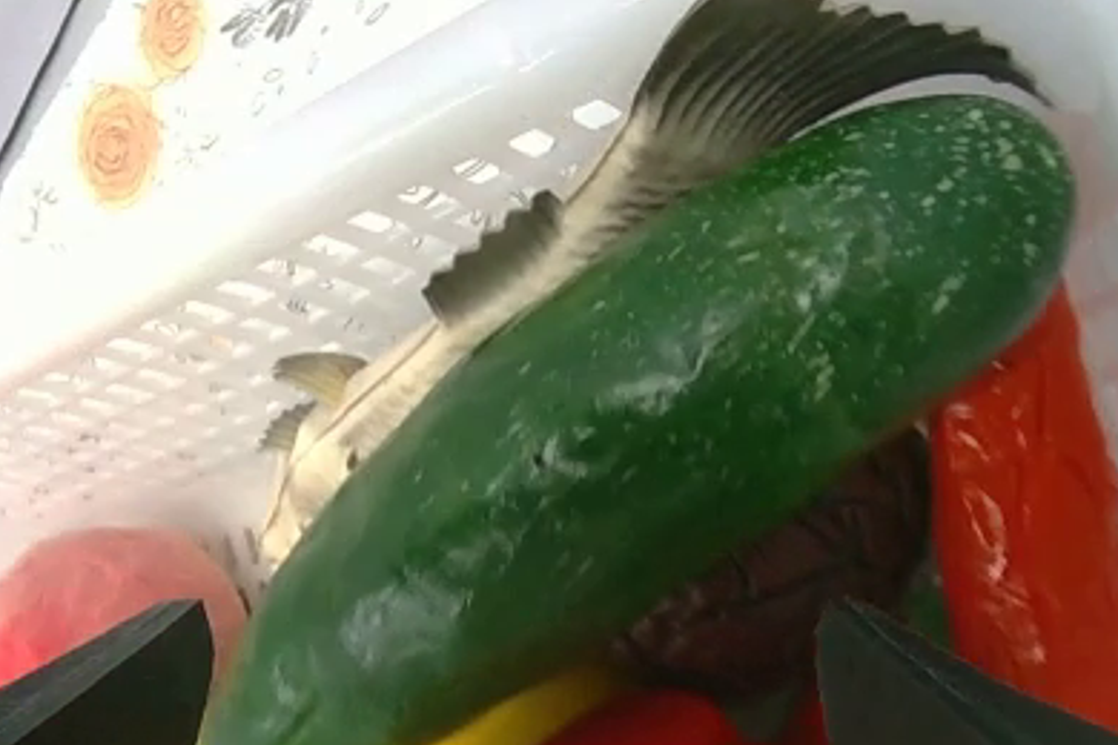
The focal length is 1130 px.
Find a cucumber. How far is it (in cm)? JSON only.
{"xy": [784, 316], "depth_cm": 13.3}
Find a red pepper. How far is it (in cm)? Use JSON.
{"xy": [1024, 479], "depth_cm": 17.1}
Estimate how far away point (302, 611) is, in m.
0.176
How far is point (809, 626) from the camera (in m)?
0.186
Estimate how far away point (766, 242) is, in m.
0.134
